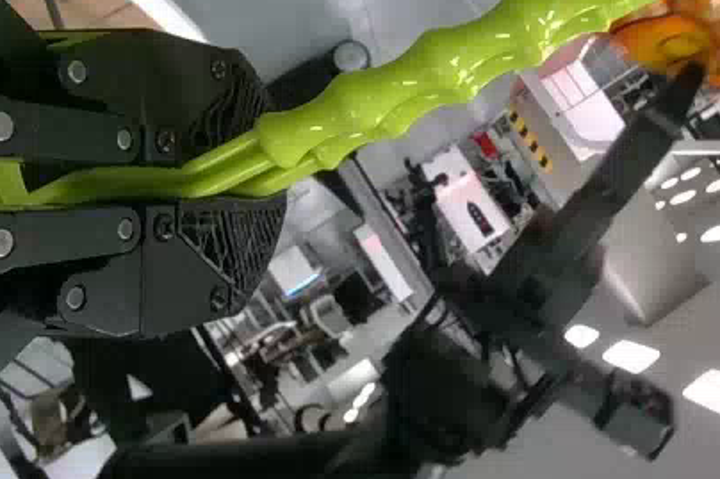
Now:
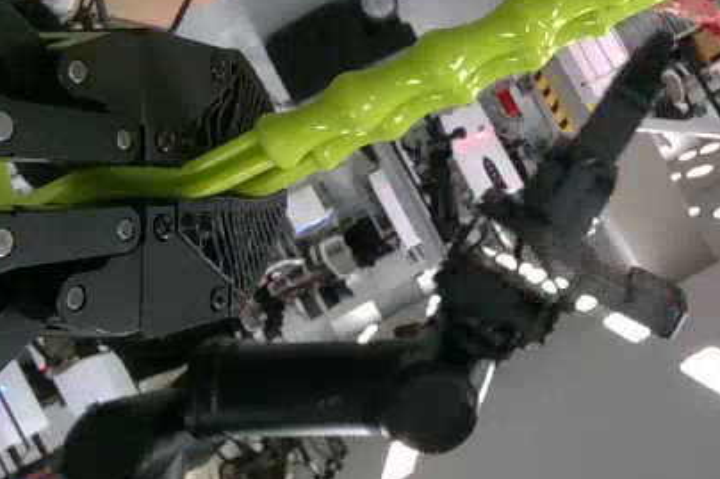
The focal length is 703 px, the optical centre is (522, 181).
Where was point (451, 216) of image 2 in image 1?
[440, 262]
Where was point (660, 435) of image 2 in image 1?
[670, 464]
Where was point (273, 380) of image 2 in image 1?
moved
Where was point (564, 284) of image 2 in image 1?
moved
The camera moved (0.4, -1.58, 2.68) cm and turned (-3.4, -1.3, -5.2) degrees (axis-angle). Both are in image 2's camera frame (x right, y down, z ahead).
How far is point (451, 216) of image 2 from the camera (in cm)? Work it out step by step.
Match in image 1: (440, 262)
Lens distortion: small
With the camera's turn undone = (440, 262) rotated by (3.4, 1.3, 5.2) degrees = (451, 213)
Parallax in y = 213 − 216 = -3 px, too small to triangulate
Depth ≈ 315.1 cm
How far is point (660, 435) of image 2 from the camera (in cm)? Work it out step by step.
Match in image 1: (670, 464)
Lens distortion: small
With the camera's turn undone = (670, 464) rotated by (3.4, 1.3, 5.2) degrees = (659, 430)
Parallax in y = 430 − 435 = -5 px, too small to triangulate
Depth ≈ 388.8 cm
